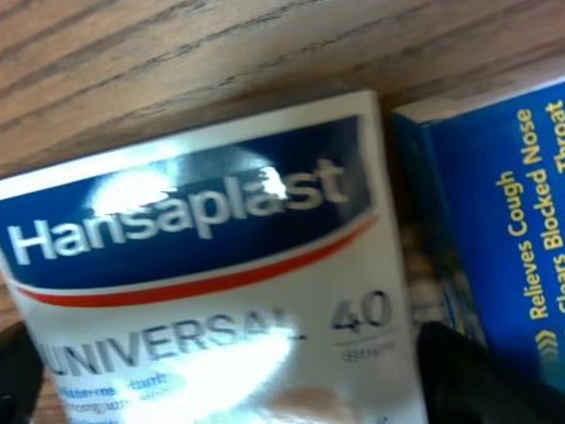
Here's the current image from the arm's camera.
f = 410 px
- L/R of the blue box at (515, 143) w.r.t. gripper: right
